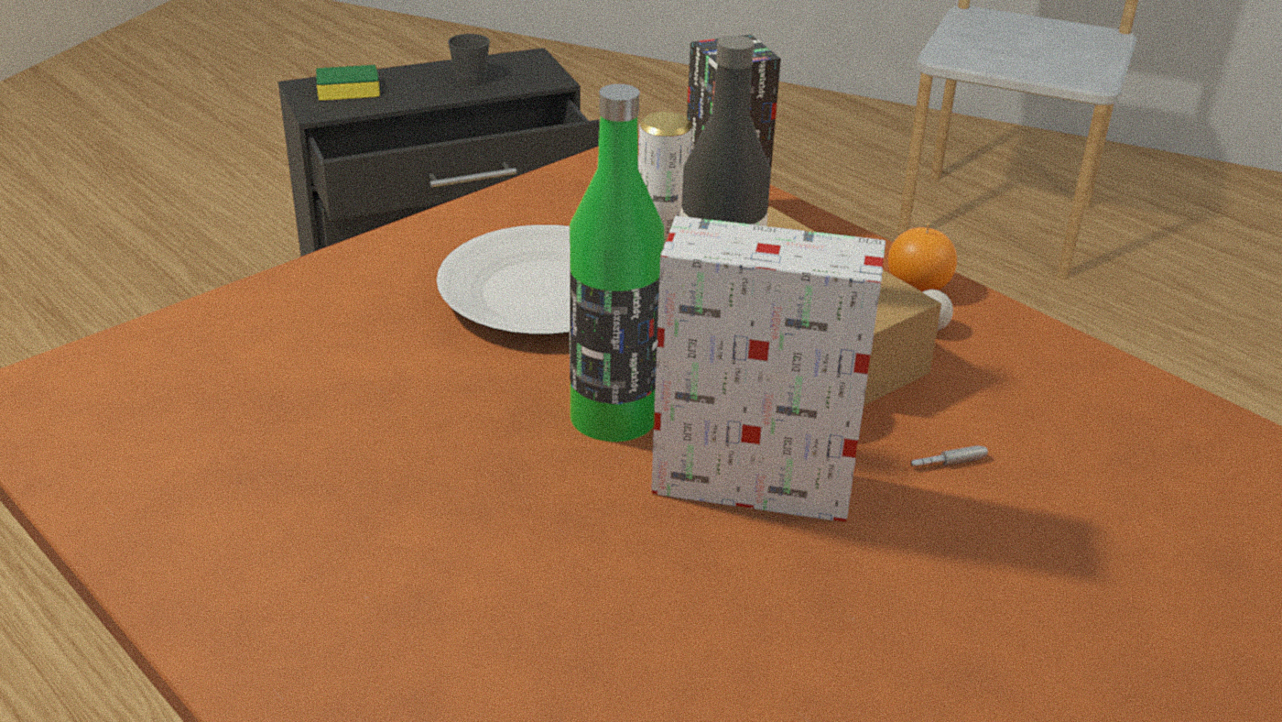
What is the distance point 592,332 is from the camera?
1.104m

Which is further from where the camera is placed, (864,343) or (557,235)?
(557,235)

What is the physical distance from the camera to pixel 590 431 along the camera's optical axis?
1161 mm

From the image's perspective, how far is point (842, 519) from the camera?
108.1 cm

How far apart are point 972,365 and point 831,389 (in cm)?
30.7

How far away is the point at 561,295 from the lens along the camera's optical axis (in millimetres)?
1348

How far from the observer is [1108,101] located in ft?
9.542

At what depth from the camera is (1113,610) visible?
1.008 m

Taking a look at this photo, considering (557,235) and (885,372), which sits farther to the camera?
(557,235)

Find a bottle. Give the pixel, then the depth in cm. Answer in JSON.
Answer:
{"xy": [614, 284], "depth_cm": 107.3}

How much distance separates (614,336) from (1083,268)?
2365 mm

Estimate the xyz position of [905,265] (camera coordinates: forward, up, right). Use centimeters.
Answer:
(134.5, 9.4, 26.0)

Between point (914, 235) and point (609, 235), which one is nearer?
point (609, 235)

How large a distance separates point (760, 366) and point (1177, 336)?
223.0 centimetres

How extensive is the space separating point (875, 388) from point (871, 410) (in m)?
0.021

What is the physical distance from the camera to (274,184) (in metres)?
3.449

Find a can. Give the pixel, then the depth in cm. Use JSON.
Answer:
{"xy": [665, 161], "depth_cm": 138.0}

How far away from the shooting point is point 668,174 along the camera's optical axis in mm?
1388

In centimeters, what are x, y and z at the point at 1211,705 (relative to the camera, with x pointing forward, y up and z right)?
(93.5, -23.5, 39.0)
